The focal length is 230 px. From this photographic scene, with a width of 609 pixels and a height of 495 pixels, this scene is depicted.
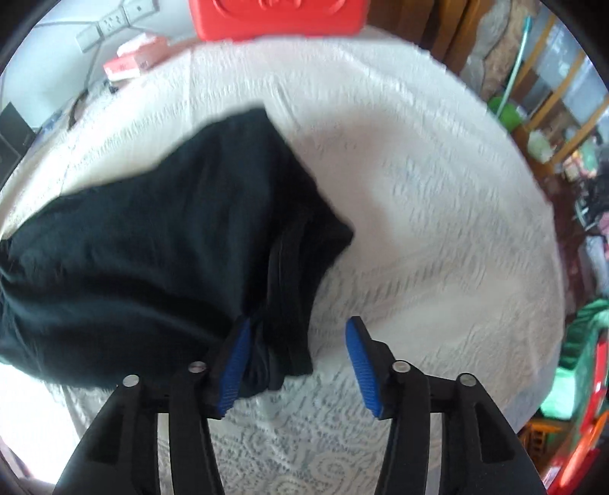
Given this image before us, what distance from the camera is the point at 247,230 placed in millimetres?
135

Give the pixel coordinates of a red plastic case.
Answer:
(277, 19)

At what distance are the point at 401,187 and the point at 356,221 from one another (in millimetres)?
58

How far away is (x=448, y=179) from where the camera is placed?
0.189 metres

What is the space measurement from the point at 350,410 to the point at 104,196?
0.867ft

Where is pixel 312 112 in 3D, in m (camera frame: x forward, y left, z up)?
(0.210, -0.013, 0.152)

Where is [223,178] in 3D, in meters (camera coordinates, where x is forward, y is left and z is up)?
(0.148, 0.053, 0.054)

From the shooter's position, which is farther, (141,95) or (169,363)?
(141,95)

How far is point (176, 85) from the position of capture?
23.7 cm

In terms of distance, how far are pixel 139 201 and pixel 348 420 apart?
22.1 cm

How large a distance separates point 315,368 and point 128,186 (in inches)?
8.10

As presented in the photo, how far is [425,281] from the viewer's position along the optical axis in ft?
0.524

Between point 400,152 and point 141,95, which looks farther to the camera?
point 141,95

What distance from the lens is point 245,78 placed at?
23.4cm

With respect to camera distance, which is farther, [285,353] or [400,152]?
[400,152]

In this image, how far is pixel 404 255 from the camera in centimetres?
16.6

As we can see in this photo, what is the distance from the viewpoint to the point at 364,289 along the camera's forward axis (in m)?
0.158

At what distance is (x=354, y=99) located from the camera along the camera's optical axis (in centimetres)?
22.0
